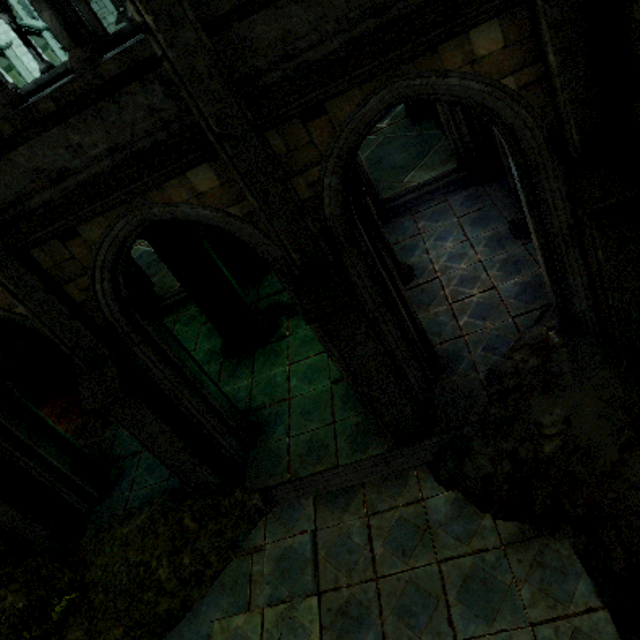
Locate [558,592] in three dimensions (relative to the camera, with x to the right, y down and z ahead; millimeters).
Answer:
(2508, 2814, 6069)

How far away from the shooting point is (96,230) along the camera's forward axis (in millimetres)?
5872

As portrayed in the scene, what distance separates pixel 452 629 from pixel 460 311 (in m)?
4.59

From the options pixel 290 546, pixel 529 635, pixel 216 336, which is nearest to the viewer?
pixel 529 635

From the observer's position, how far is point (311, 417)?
895 centimetres

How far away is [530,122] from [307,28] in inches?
101

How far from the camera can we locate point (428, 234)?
11.0 m

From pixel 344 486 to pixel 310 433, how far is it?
107cm

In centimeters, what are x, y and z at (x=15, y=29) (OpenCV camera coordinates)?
(-598, -570, 923)

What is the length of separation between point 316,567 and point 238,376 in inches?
162

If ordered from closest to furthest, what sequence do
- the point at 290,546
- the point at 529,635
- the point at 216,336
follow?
the point at 529,635
the point at 290,546
the point at 216,336

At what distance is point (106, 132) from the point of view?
5.09 metres

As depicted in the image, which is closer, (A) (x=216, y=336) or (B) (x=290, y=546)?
(B) (x=290, y=546)

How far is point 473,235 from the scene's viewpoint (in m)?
10.3

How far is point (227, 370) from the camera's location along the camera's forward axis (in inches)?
426

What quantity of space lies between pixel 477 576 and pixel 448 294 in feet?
14.8

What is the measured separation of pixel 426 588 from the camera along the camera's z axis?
21.9 feet

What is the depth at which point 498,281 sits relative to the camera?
9159mm

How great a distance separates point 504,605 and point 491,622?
0.76ft

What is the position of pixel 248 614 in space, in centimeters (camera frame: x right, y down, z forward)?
(-96, 378, 736)

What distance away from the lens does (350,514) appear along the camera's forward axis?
7.74 m
